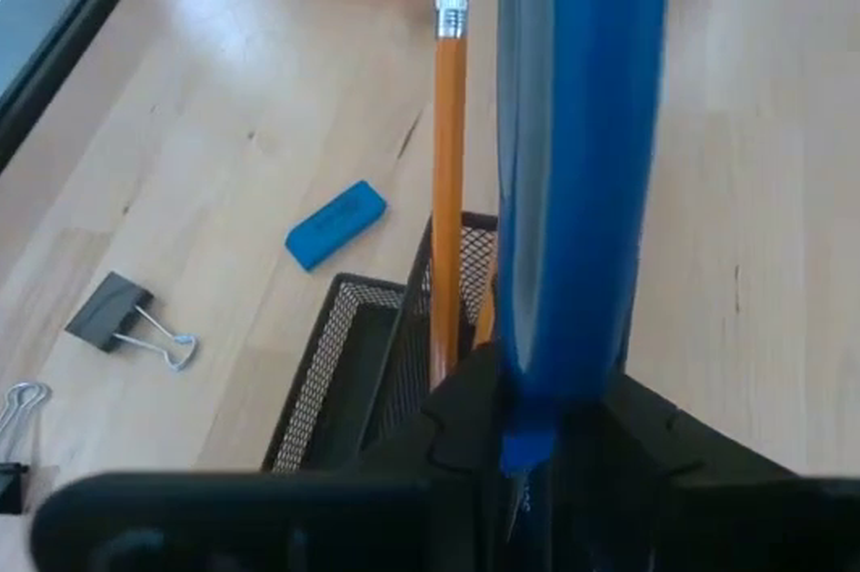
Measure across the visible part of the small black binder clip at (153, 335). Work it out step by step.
Physical span ≈ 5.5 cm
Edges: (88, 300), (191, 357)
Apparent span = sqrt((191 - 88)^2 + (357 - 300)^2) = 118 px
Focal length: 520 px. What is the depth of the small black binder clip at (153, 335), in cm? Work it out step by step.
Depth = focal length * physical span / apparent span = 520 * 5.5 / 118 = 24.2 cm
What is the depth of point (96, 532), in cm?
3.4
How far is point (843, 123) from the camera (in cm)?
25.1
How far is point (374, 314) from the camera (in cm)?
20.7
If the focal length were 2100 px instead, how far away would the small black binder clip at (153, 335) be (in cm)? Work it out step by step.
Depth = focal length * physical span / apparent span = 2100 * 5.5 / 118 = 97.9 cm
